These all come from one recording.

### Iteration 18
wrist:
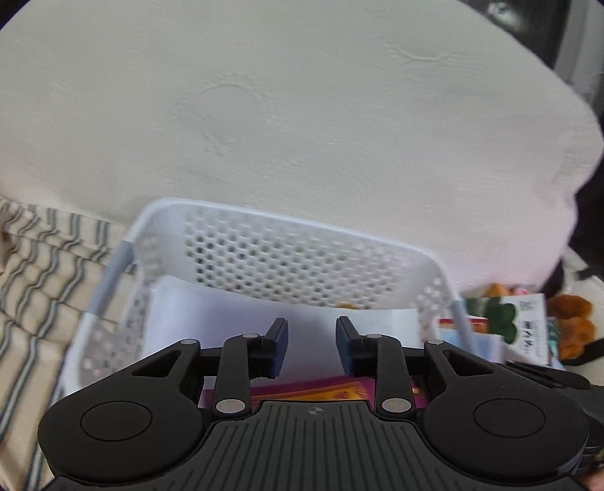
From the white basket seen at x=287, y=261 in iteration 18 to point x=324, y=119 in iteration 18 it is 17.0cm.
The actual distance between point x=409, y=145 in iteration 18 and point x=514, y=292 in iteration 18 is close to 31.0cm.

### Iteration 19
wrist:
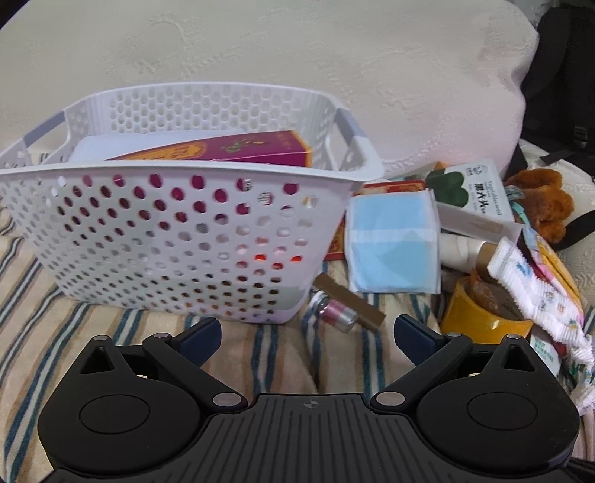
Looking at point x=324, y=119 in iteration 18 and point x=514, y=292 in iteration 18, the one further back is point x=514, y=292 in iteration 18.
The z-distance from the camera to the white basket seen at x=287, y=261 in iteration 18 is 29.5cm.
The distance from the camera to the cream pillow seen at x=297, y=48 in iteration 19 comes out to 30.4cm.
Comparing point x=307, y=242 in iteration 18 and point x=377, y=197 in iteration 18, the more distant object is point x=377, y=197 in iteration 18.
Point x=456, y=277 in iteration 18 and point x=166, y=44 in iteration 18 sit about 53.3cm from each other.
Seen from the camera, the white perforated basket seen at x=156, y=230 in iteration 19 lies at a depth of 14.5cm.
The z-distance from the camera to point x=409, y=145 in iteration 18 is 31.7cm.
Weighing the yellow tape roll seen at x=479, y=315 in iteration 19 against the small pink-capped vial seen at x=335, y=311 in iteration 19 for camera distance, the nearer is the yellow tape roll.
